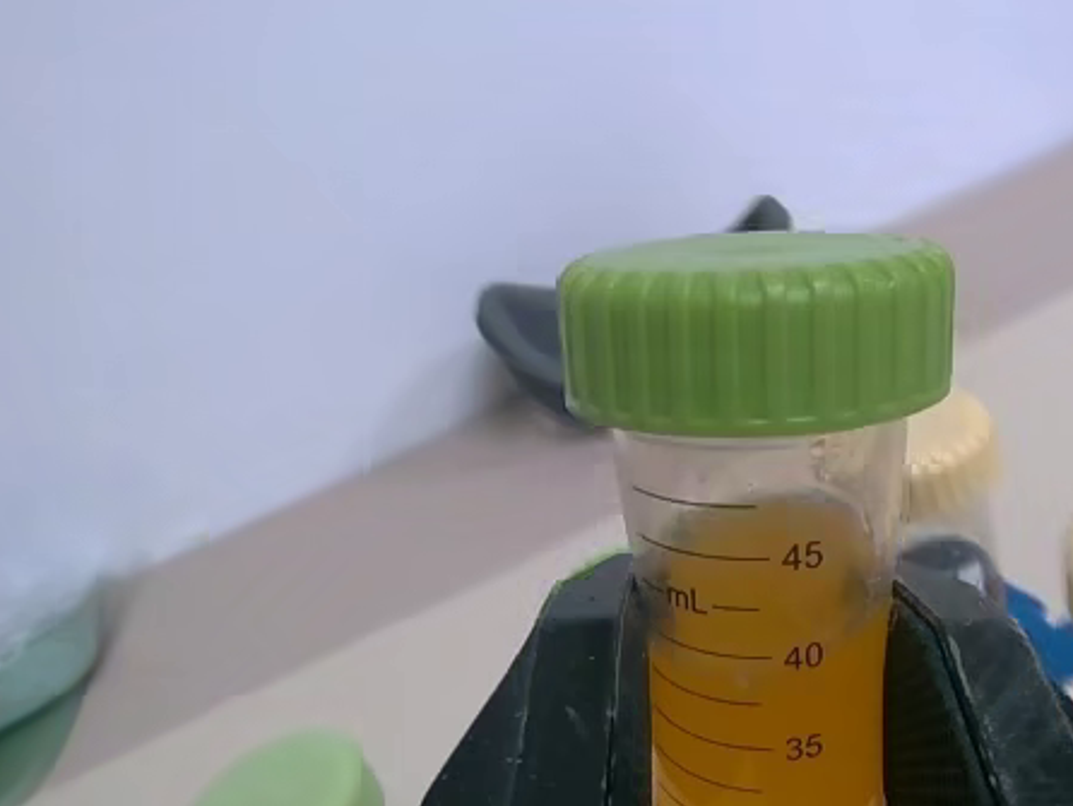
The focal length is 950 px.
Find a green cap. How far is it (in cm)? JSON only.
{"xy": [780, 333], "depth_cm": 6.8}
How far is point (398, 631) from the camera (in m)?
0.418
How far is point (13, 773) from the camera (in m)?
0.423
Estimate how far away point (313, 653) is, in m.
0.425
